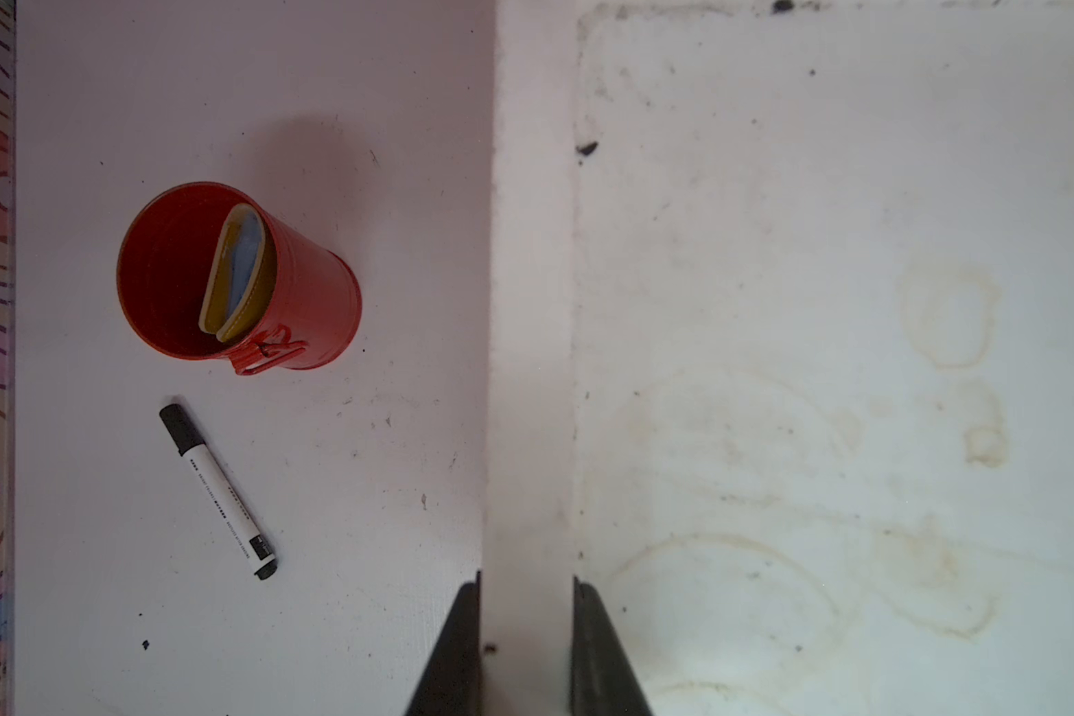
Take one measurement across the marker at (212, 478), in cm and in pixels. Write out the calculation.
Real span: about 14.7 cm
Edge pixels: (168, 405), (271, 574)
Apparent span = sqrt((271 - 168)^2 + (574 - 405)^2) = 198 px
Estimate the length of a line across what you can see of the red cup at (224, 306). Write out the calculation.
Real span: about 8.8 cm
Edge pixels: (189, 359), (281, 222)
Apparent span = sqrt((281 - 189)^2 + (359 - 222)^2) = 165 px
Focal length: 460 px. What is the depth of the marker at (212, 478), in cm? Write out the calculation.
Depth = focal length * real span / apparent span = 460 * 14.7 / 198 = 34.2 cm
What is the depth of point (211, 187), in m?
0.256
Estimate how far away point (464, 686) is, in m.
0.069
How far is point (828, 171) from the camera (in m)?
0.108
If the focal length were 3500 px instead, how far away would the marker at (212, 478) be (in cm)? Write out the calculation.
Depth = focal length * real span / apparent span = 3500 * 14.7 / 198 = 259.8 cm
